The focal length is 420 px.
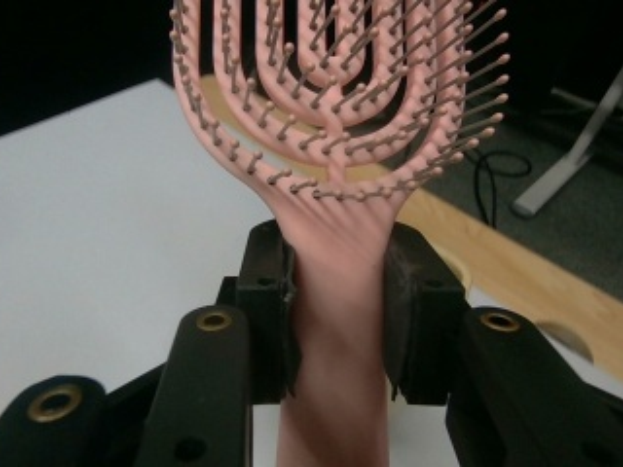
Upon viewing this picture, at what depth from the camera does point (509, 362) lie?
62 millimetres

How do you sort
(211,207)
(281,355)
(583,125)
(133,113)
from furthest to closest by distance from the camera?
(583,125)
(133,113)
(211,207)
(281,355)

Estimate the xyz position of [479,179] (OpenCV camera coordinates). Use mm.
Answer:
(591, -189, 1523)

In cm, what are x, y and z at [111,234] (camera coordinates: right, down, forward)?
(-17.8, 0.1, 36.7)

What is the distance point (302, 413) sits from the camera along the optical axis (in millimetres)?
91

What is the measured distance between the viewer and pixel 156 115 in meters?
0.502

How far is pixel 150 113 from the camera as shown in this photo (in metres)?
0.504

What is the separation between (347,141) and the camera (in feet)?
0.299

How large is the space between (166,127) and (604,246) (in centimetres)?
136.1

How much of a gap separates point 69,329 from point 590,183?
1712mm

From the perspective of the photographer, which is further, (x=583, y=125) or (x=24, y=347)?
(x=583, y=125)

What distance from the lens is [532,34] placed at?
5.301ft

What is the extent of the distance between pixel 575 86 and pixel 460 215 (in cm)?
170.3

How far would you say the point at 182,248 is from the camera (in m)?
0.363

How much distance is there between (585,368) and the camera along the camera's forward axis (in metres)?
0.313

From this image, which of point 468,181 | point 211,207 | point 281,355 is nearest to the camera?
point 281,355

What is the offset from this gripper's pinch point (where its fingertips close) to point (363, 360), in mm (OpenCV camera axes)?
(8, 21, -21)

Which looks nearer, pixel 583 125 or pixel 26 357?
pixel 26 357

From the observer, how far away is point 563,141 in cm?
170.3

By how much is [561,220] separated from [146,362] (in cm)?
144.1

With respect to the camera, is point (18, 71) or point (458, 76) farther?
point (18, 71)

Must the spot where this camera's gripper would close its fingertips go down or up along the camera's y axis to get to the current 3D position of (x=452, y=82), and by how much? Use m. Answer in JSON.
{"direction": "up", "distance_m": 0.039}

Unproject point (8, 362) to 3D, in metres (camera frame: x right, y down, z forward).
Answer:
(-0.210, 0.090, 0.280)

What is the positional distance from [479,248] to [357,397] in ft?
1.181

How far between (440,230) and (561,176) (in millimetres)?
1301

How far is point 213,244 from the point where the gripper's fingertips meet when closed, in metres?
0.271

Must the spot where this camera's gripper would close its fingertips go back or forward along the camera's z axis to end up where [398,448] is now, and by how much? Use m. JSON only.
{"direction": "forward", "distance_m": 0.152}
